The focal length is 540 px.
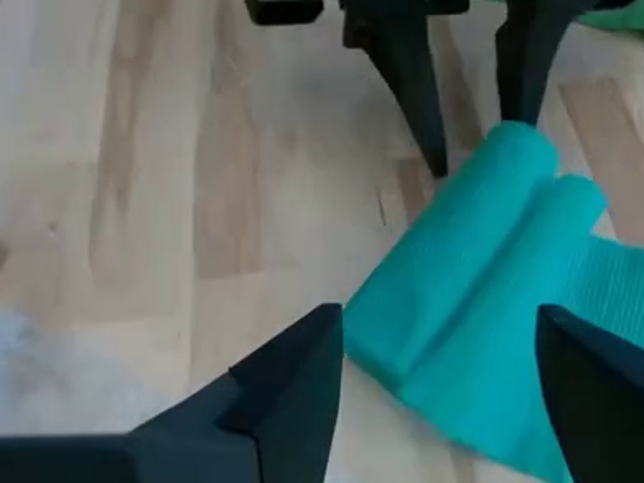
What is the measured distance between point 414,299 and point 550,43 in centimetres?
11.7

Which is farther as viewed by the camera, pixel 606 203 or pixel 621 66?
pixel 621 66

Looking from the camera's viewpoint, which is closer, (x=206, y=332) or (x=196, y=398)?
(x=196, y=398)

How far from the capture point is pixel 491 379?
18.0 cm

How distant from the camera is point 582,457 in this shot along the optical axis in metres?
0.081

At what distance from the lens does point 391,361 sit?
182 mm

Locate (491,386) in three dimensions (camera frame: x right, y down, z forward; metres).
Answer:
(0.059, 0.050, 0.180)

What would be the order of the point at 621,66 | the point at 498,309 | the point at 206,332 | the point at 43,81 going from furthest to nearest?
the point at 43,81 → the point at 621,66 → the point at 206,332 → the point at 498,309

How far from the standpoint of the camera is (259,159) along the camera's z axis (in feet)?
0.810

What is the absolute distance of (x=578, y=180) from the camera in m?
0.207

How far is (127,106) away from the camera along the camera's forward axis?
269mm

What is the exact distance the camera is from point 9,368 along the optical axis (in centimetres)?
21.4

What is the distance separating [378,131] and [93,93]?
0.465 feet

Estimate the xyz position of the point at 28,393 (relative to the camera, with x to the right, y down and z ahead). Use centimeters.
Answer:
(-10.5, 5.5, 20.8)

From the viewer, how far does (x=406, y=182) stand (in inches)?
9.15

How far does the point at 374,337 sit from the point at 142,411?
0.287ft

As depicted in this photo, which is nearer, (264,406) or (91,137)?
(264,406)

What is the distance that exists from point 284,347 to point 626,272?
0.564ft

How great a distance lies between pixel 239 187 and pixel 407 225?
0.076 meters

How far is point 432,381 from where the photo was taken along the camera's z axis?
181 millimetres

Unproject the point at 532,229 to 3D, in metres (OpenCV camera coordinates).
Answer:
(0.082, -0.004, 0.198)

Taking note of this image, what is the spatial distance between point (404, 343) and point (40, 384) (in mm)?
134

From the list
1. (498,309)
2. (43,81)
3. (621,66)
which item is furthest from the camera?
(43,81)
